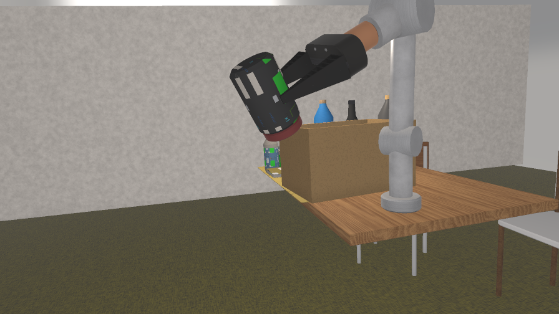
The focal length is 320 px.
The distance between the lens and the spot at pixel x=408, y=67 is 79 cm.
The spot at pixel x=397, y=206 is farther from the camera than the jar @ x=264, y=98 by 35 cm.
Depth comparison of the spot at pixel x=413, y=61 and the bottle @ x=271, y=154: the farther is the bottle @ x=271, y=154.
